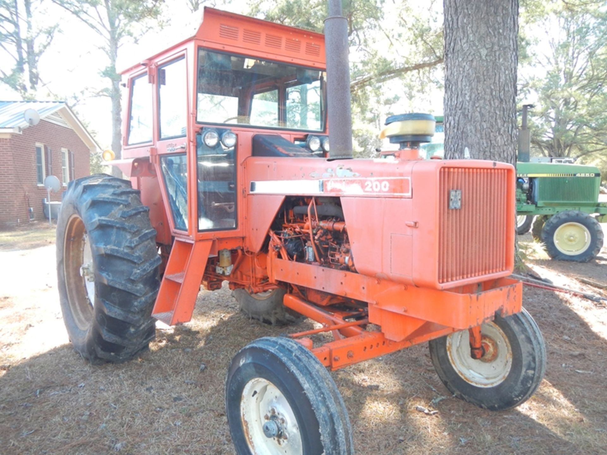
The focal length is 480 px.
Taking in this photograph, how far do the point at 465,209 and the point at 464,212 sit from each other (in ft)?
0.06

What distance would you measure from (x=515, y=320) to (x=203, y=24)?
2878 millimetres

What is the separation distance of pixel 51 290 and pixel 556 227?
26.3ft

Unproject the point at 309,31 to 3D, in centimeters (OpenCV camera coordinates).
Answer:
(5, -159, 387)

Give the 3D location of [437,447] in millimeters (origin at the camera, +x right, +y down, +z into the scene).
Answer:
(776, 1274, 2777)

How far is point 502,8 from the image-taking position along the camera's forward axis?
477cm

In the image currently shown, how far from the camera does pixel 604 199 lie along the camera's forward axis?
68.0 ft

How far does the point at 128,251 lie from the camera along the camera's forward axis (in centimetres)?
348

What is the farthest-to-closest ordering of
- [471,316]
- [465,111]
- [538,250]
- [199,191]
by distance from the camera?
[538,250] → [465,111] → [199,191] → [471,316]

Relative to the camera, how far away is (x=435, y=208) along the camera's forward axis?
2314mm

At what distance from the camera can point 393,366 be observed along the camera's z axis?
3.86m

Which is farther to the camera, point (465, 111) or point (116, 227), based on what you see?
point (465, 111)

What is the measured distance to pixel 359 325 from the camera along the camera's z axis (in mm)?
3100

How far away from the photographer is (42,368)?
12.6 feet

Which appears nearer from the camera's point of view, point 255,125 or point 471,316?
point 471,316

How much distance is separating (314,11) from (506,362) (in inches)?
349

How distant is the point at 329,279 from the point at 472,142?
282cm

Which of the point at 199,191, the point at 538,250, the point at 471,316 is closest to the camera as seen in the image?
the point at 471,316

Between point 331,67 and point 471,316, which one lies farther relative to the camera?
point 331,67

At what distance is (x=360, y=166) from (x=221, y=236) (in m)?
1.33

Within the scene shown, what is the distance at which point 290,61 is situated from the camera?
12.7 ft

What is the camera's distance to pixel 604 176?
2898cm

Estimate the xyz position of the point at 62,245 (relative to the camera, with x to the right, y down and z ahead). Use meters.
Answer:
(-2.20, 0.16, 4.37)
